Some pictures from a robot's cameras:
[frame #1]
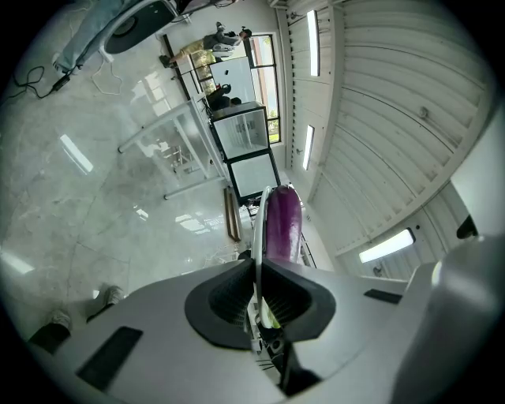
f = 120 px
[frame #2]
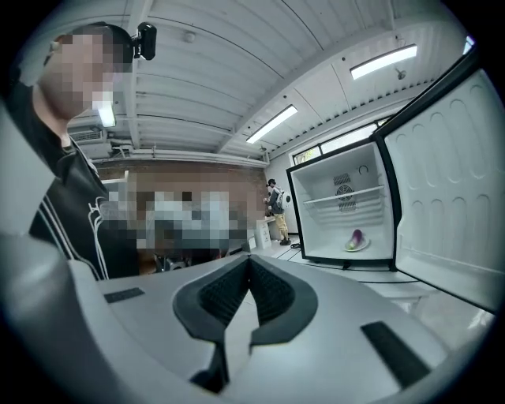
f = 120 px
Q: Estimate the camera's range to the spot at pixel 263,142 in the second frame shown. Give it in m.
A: That's 3.20 m.
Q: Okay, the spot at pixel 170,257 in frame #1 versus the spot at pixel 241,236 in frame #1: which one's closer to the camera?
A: Closer: the spot at pixel 170,257 in frame #1
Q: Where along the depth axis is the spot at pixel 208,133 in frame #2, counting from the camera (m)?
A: Somewhere near 2.35 m.
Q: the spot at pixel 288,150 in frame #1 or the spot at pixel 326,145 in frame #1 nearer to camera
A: Closer: the spot at pixel 326,145 in frame #1
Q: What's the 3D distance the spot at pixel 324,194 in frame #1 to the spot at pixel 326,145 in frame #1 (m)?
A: Roughly 1.46 m in a straight line.
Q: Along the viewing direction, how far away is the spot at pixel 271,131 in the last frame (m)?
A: Close to 2.78 m.
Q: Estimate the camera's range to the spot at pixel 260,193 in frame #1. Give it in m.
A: It's 1.20 m away.
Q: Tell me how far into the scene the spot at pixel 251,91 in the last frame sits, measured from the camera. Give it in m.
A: Its depth is about 1.56 m.
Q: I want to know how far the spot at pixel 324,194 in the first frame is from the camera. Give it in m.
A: The spot at pixel 324,194 in the first frame sits about 3.21 m away.
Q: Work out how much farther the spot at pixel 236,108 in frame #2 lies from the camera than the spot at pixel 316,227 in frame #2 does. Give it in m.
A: About 1.23 m further away.
